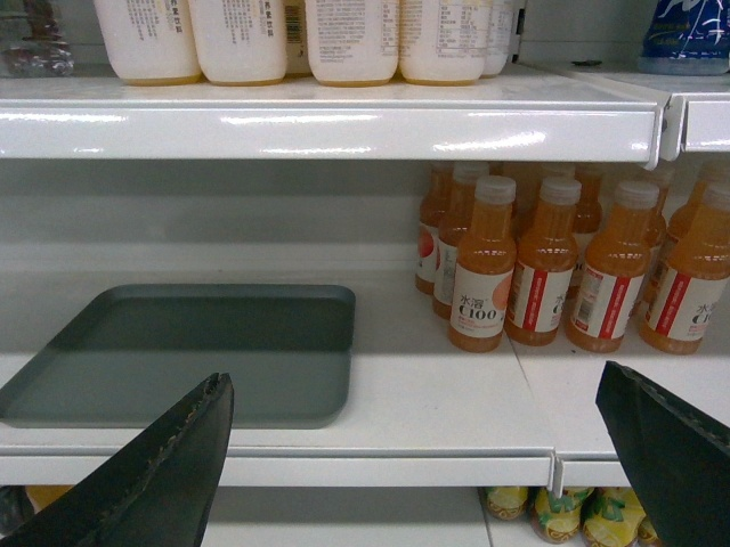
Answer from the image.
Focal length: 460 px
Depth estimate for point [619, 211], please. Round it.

47 cm.

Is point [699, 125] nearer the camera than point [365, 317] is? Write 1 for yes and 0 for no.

1

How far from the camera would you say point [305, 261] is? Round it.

68 cm.

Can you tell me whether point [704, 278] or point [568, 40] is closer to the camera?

Point [704, 278].

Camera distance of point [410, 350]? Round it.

53 cm.

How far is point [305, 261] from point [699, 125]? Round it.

52 cm.

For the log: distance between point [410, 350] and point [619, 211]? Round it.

27 cm.

